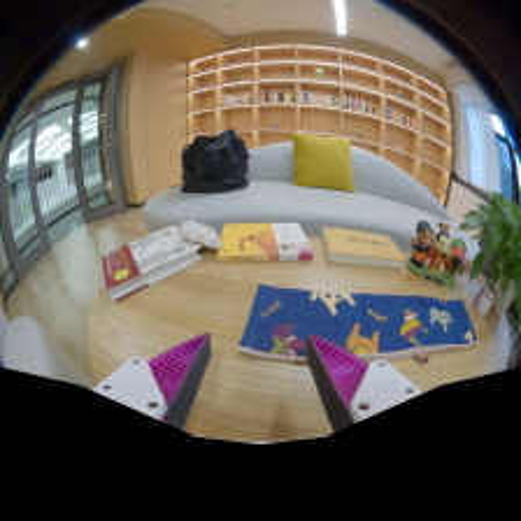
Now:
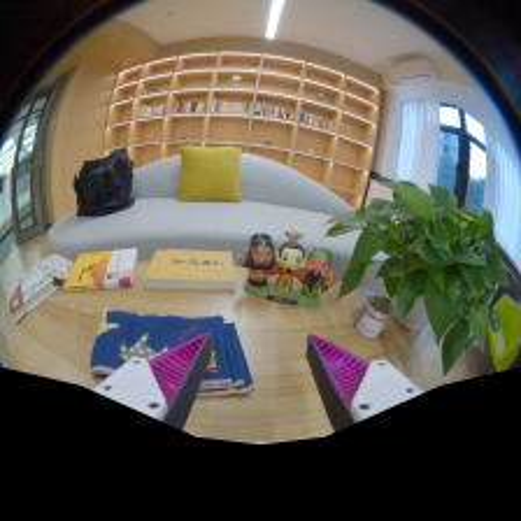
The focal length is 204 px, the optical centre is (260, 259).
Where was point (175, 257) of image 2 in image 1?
[347, 234]
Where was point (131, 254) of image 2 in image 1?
[296, 228]
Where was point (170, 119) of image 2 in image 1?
[259, 108]
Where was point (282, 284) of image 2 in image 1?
[435, 266]
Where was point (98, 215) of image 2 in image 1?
[212, 192]
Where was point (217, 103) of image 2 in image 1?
[304, 94]
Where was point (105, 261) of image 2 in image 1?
[268, 232]
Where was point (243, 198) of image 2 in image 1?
[356, 189]
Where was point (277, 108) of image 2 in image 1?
[364, 102]
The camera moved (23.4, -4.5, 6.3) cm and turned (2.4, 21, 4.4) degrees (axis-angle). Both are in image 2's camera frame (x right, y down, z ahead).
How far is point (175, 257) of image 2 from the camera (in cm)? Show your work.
Match in image 1: (347, 234)
Lens distortion: too large to triangulate
Depth by eye ≈ 47.3 cm
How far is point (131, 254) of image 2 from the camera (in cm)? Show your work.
Match in image 1: (296, 228)
Lens distortion: too large to triangulate
Depth by eye ≈ 45.5 cm
